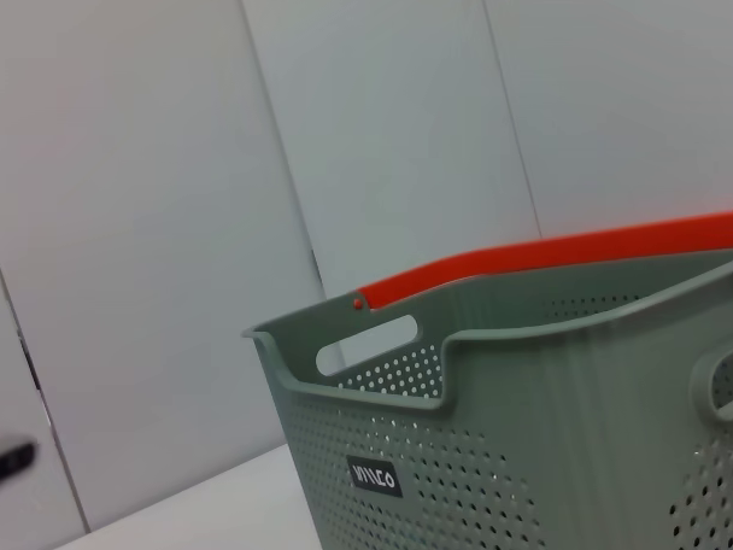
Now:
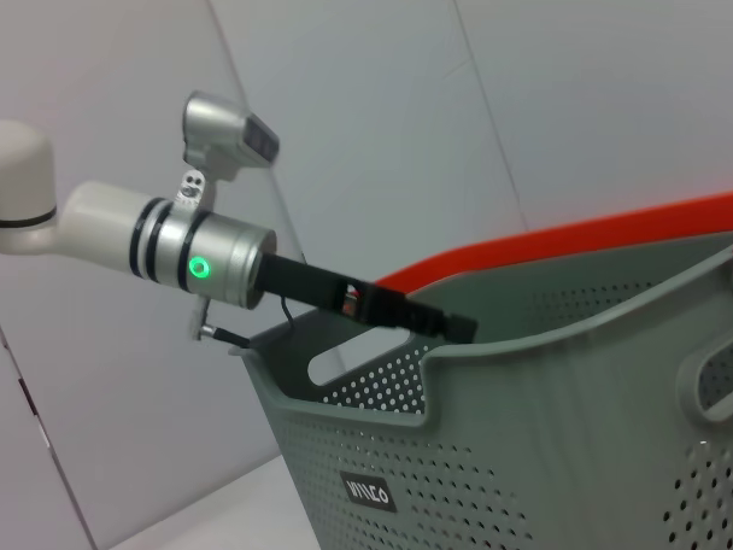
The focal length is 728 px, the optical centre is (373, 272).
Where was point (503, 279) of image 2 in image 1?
[514, 283]
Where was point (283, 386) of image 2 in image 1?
[293, 370]
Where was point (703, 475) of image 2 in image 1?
[710, 473]
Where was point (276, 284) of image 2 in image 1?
moved
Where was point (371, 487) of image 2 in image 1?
[378, 472]
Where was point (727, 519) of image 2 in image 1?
[730, 518]
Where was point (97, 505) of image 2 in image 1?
[92, 484]
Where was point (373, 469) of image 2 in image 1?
[381, 453]
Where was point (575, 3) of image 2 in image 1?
[606, 15]
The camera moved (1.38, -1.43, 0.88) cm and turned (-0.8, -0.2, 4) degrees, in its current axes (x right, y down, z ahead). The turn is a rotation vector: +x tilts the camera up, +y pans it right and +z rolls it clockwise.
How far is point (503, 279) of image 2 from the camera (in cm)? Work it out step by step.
In image 1: (514, 283)
Lens distortion: small
Corrected for the turn = (514, 283) rotated by (0.8, 0.2, -4) degrees = (517, 263)
Shift in y = 263 − 279 = -16 px
Pixels from centre = 263 − 272 = -9 px
Depth = (focal length × move down − pixels from centre × move ahead) ÷ shift = (728 × (-1.43) − (-9) × 0.88) ÷ (-16) = (-1041.04 − (-7.92)) ÷ (-16) = -1033.12 ÷ (-16) = 64.6 cm
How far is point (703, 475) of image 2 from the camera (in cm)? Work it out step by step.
In image 1: (710, 473)
Lens distortion: small
Corrected for the turn = (710, 473) rotated by (0.8, 0.2, -4) degrees = (725, 438)
Shift in y = 438 − 475 = -37 px
Pixels from centre = 438 − 272 = 166 px
Depth = (focal length × move down − pixels from centre × move ahead) ÷ shift = (728 × (-1.43) − 166 × 0.88) ÷ (-37) = (-1041.04 − 146.08) ÷ (-37) = -1187.12 ÷ (-37) = 32.1 cm
